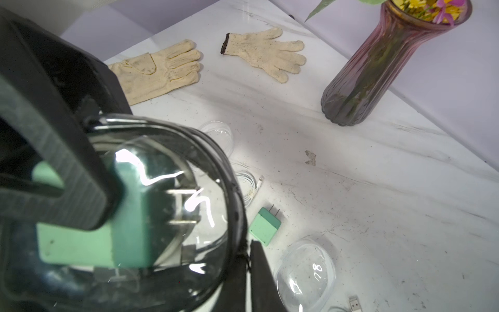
Prompt: How much does the wrist need to advance for the fingertips to be even with the mint green plug adapter @ [266, 224]? Roughly is fine.
Response: 15 centimeters

Prompt: Is the gripper more to the left than the mint green plug adapter @ [266, 224] is? (yes/no)
Response: yes

